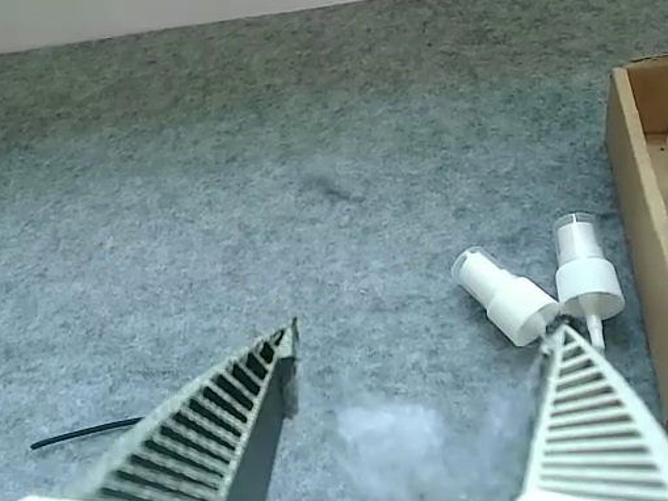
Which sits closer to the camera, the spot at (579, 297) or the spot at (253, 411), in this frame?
The spot at (253, 411).

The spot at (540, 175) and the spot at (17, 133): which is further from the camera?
The spot at (17, 133).

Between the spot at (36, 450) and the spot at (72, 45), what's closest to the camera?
The spot at (36, 450).

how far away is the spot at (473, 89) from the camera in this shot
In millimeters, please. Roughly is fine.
Roughly 337 mm.

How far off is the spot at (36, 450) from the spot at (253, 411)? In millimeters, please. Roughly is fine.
Roughly 190 mm.

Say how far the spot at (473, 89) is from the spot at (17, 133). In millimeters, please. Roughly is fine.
Roughly 304 mm.

